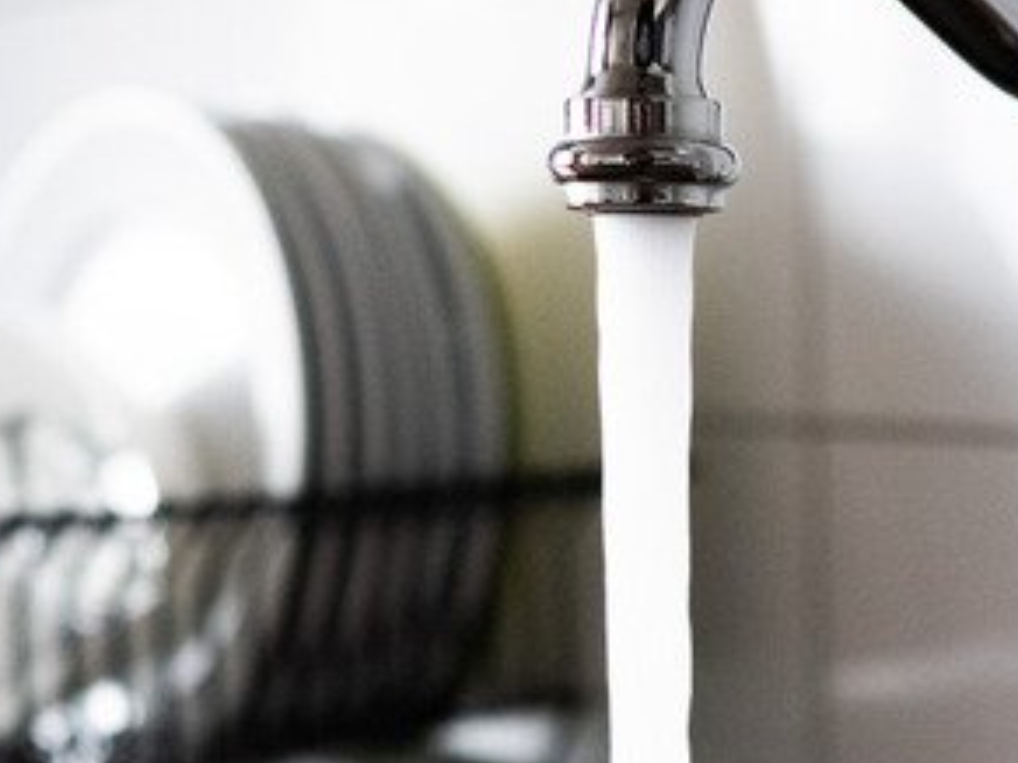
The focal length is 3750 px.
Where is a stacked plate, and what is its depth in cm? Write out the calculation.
Pixel: (267, 379)
Opposite edges: (71, 113), (456, 652)
Size in pixels = sqrt((456 - 71)^2 + (652 - 113)^2) = 662 px
Physical size ≈ 21.3 cm
Distance from the camera = focal length * physical size / size in pixels = 3750 * 21.3 / 662 = 120.7 cm
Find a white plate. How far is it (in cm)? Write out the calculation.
Pixel: (159, 278)
Opposite edges: (47, 127), (306, 481)
Size in pixels = sqrt((306 - 47)^2 + (481 - 127)^2) = 439 px
Physical size ≈ 14.4 cm
Distance from the camera = focal length * physical size / size in pixels = 3750 * 14.4 / 439 = 123.0 cm
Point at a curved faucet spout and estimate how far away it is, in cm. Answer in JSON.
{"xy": [963, 8], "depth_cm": 84.1}
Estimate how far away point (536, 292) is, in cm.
123.1
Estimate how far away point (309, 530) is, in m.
1.16
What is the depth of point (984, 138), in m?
1.14
